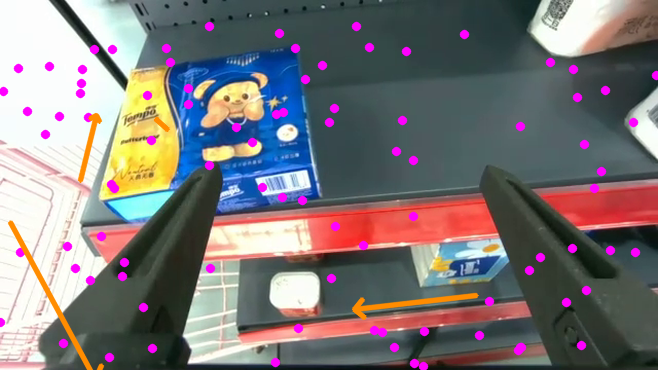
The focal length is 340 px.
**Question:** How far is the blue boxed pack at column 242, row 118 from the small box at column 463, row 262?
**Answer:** ~45.6 centimeters

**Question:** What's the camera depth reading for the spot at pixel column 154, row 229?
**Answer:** ~9.0 centimeters

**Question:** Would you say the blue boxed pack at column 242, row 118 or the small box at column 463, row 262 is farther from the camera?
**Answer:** the small box

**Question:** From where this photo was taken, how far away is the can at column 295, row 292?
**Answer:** ~58.0 centimeters

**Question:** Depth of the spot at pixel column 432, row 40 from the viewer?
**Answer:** ~38.7 centimeters

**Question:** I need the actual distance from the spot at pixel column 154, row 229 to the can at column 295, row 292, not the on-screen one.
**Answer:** ~51.8 centimeters

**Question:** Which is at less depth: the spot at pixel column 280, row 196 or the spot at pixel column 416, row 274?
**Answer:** the spot at pixel column 280, row 196

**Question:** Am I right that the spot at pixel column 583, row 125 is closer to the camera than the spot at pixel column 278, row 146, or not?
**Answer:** no

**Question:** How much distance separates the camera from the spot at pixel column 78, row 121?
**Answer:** ~71.6 centimeters

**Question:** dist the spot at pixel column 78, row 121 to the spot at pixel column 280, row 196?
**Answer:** ~68.3 centimeters

